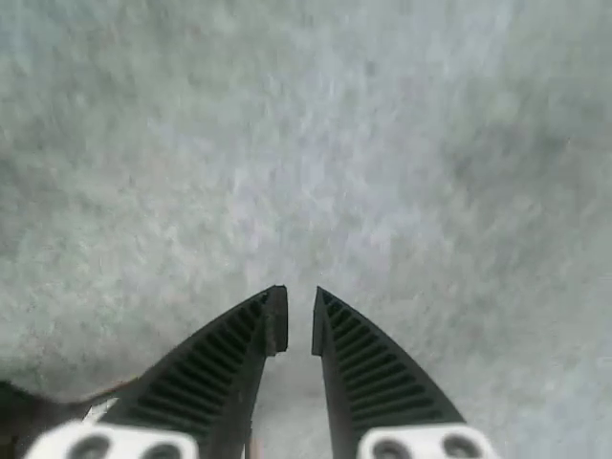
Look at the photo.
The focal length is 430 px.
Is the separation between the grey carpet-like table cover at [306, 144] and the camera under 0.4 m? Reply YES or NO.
YES

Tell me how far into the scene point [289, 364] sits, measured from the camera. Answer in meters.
0.262 m

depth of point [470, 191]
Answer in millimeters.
234 mm

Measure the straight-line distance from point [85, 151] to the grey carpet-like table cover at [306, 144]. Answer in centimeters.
11.1 cm

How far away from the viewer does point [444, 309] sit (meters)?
0.256 m

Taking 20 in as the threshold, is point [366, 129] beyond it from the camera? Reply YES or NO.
NO

